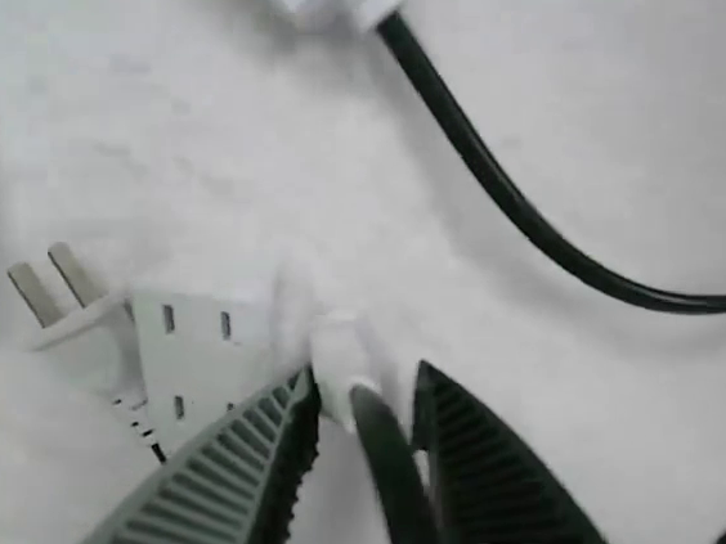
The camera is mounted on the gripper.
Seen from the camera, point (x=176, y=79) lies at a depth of 12 centimeters.
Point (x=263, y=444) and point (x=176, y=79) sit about 8 centimeters from each other.
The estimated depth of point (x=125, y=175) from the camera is 13 centimeters.
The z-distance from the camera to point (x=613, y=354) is 13 centimeters.
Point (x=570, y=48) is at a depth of 11 centimeters.
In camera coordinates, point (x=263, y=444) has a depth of 10 centimeters.
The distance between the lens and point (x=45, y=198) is 14 centimeters.
